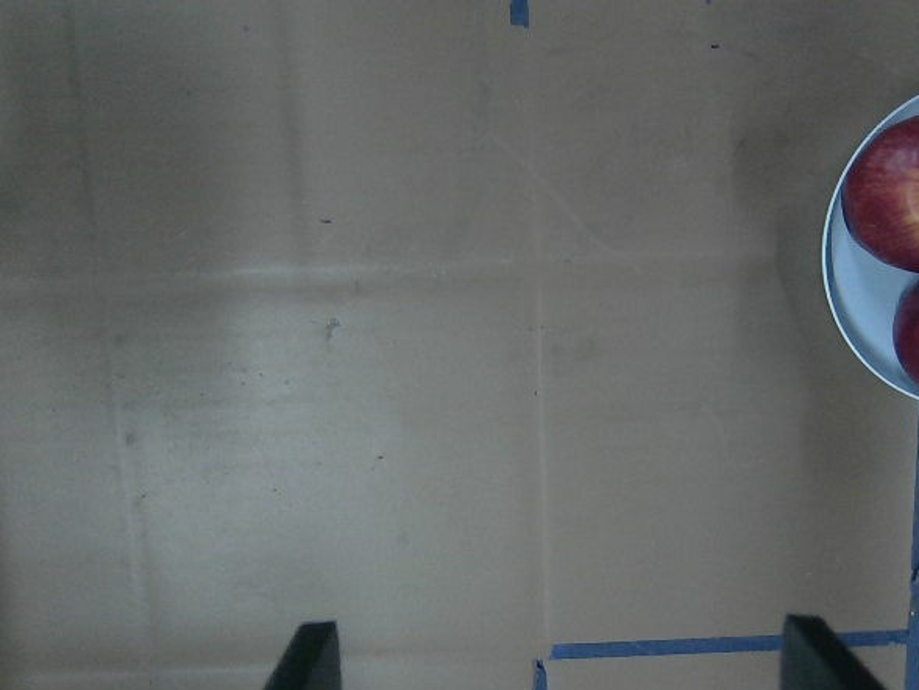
Measured sideways from the fingers, the position of the plate located at <865, 288> is 19.4 cm to the right.
To point straight at the plate located at <865, 288>, the robot's hand shifts in its camera picture up.
